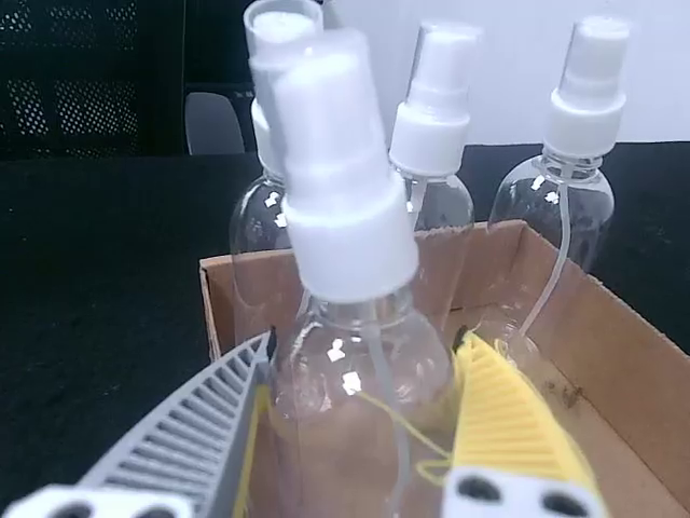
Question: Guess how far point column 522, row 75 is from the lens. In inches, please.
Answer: The distance from the camera to point column 522, row 75 is 32.3in.

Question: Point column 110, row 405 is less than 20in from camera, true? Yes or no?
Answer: yes

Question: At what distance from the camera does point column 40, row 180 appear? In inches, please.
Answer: The distance from the camera to point column 40, row 180 is 13.9in.

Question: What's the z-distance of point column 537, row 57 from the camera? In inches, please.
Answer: From the viewpoint of this photo, point column 537, row 57 is 31.2in away.

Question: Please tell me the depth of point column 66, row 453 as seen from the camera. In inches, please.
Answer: From the look of it, point column 66, row 453 is 7.4in from the camera.

